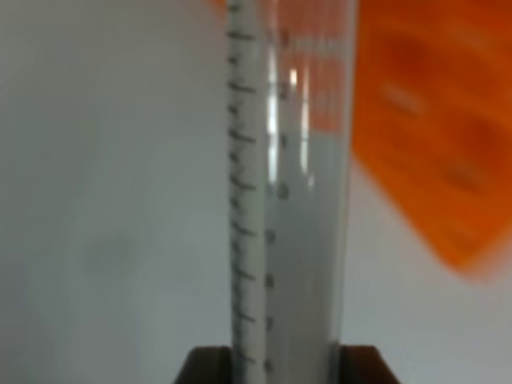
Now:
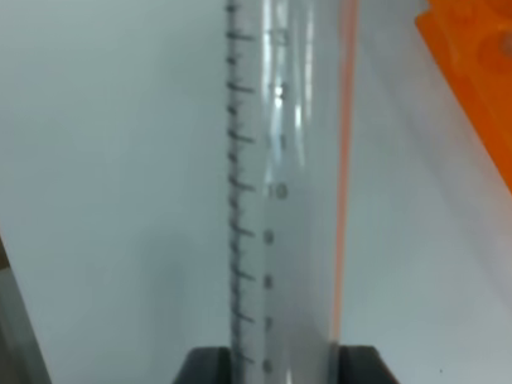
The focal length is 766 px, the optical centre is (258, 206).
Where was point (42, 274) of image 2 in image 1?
out of view
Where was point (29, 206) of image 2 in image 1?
out of view
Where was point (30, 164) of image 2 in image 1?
out of view
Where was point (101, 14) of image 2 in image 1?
out of view
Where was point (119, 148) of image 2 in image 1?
out of view
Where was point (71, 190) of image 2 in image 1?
out of view
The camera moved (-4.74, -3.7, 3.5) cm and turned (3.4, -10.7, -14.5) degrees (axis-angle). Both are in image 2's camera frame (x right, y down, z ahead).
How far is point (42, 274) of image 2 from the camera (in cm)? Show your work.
Same point in image 1: out of view, so can't triangulate
Depth ≈ 31.1 cm
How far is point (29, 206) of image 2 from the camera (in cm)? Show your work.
Same point in image 1: out of view, so can't triangulate
Depth ≈ 31.5 cm
